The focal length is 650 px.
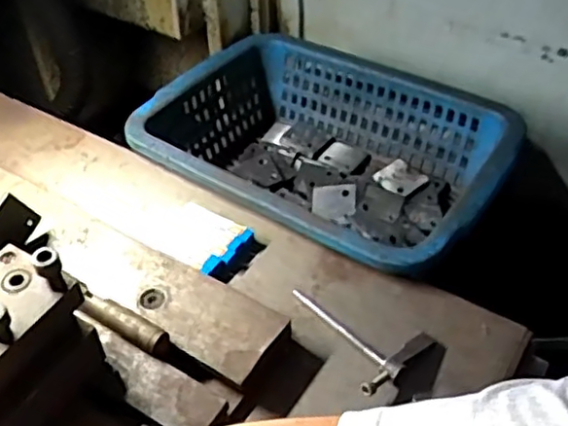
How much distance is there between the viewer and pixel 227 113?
2.453 ft

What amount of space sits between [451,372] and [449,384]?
11 mm

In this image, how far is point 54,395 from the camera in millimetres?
393

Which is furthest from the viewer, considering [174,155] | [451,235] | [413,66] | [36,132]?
[413,66]

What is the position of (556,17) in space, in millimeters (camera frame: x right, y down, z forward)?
(305, -218, 733)

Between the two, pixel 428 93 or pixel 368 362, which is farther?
pixel 428 93

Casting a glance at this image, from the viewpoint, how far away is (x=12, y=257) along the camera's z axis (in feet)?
1.263

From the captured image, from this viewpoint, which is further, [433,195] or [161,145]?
[433,195]

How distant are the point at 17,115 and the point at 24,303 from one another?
378 mm

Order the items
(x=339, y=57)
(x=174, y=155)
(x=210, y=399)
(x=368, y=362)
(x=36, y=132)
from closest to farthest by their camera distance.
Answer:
(x=210, y=399) → (x=368, y=362) → (x=174, y=155) → (x=36, y=132) → (x=339, y=57)

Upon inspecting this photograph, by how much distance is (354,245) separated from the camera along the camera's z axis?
1.685 ft

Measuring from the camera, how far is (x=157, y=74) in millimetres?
1203

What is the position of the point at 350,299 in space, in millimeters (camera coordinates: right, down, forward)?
(51, 66, 502)

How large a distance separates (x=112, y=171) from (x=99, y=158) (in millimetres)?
23

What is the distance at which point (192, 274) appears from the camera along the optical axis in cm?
48.7

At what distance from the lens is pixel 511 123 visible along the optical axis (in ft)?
1.982

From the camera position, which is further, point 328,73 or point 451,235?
point 328,73

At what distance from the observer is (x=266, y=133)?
30.68 inches

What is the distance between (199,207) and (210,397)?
19.8 cm

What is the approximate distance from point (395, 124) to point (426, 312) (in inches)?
10.90

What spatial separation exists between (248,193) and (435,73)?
0.447 metres

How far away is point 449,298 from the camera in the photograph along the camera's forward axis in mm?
500

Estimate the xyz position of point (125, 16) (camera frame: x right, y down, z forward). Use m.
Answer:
(-0.222, -0.277, 0.909)
